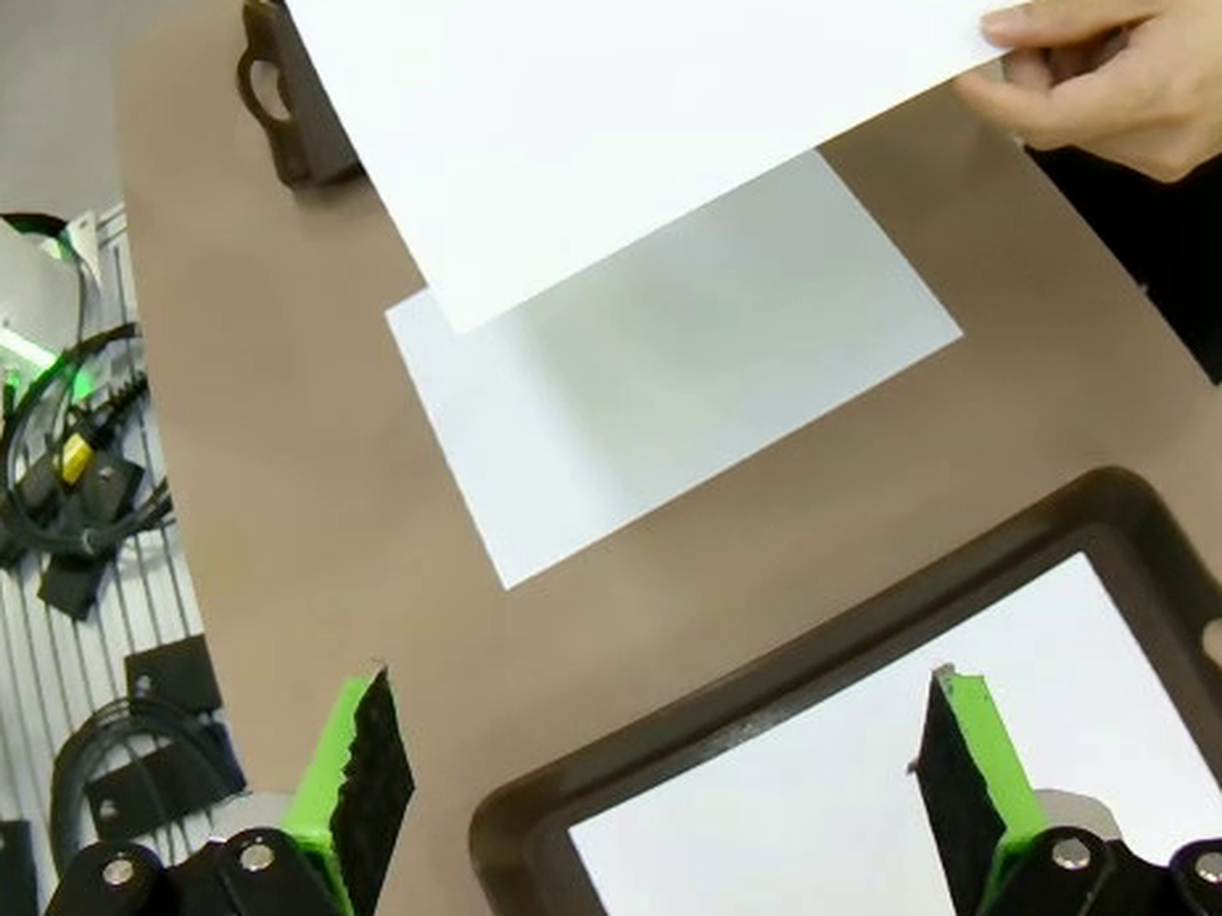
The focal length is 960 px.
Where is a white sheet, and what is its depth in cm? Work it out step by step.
Pixel: (640, 378)
Edges: (443, 452), (869, 218)
Apparent size = sqrt((869 - 443)**2 + (452 - 218)**2) = 486 px
True size ~ 25.7 cm
Distance = focal length * true size / apparent size = 960 * 25.7 / 486 = 50.8 cm
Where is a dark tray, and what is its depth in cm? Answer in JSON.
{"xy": [1109, 516], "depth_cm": 40.6}
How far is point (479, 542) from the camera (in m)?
0.478
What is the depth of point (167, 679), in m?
0.541
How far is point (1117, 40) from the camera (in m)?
0.294
